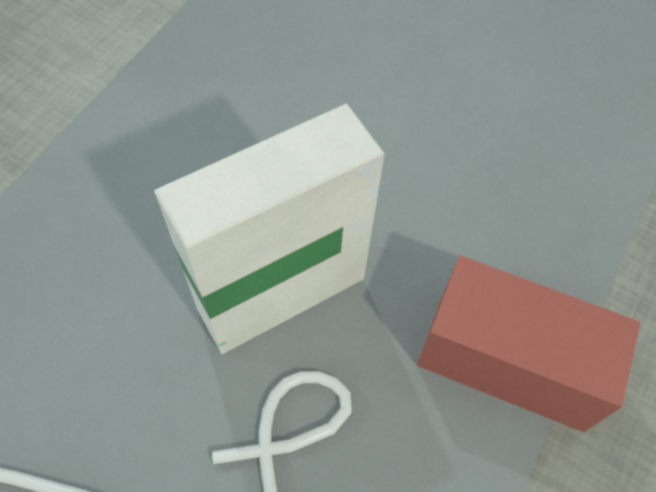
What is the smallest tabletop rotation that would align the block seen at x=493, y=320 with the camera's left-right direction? 23°.
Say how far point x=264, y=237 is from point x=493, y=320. 0.092 m.
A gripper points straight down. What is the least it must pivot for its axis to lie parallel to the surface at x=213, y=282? 0°.
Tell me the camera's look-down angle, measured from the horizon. 62°.
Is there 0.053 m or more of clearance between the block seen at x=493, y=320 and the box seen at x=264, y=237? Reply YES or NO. NO.
